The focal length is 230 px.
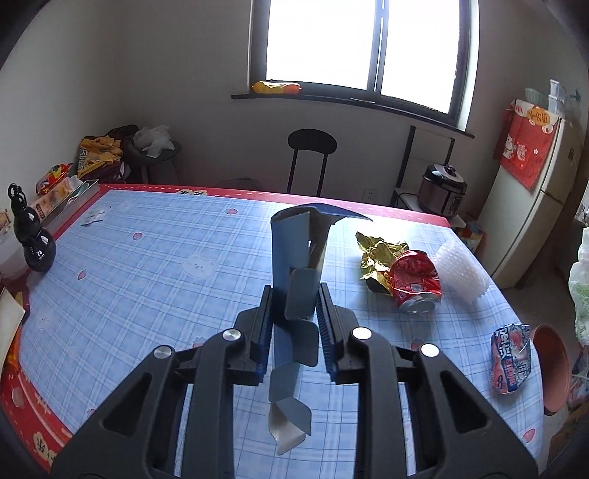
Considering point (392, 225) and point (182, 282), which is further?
point (392, 225)

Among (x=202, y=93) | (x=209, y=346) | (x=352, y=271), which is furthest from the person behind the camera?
(x=202, y=93)

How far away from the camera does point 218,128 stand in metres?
1.128

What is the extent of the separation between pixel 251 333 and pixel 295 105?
123.4 cm

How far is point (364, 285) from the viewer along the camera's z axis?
0.354 meters

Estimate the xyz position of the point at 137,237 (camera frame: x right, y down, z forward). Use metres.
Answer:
(-0.342, 0.002, 0.407)

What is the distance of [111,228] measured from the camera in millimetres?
420

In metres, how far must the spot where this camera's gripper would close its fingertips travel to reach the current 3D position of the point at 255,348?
0.059

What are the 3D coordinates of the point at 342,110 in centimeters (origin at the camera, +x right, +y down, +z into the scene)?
(26.0, -69.1, 109.1)

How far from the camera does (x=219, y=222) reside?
463 mm

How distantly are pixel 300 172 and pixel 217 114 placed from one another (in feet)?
1.975

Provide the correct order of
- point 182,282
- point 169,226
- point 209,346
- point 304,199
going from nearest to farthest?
point 209,346 → point 182,282 → point 169,226 → point 304,199

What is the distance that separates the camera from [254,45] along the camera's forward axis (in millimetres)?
914

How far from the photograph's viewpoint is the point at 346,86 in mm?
1101

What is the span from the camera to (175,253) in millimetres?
381

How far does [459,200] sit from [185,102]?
1.625 metres

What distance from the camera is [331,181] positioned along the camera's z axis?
137.0 centimetres

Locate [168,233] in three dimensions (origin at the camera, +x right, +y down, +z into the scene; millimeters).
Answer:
(-266, -8, 426)

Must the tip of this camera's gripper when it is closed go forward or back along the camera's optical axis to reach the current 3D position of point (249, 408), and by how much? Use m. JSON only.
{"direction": "forward", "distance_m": 0.068}

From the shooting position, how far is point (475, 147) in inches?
45.28

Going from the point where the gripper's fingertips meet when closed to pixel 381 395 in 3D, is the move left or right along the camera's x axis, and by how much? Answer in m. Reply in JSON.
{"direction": "right", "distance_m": 0.023}

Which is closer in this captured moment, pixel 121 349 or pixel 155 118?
pixel 121 349

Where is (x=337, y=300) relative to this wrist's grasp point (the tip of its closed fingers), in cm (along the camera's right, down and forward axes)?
(6.4, 6.0, 19.8)

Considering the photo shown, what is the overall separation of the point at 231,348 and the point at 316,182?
1.363 metres

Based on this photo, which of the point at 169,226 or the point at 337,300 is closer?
the point at 337,300

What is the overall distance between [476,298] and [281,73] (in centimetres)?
136.2

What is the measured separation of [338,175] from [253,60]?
2.865 ft
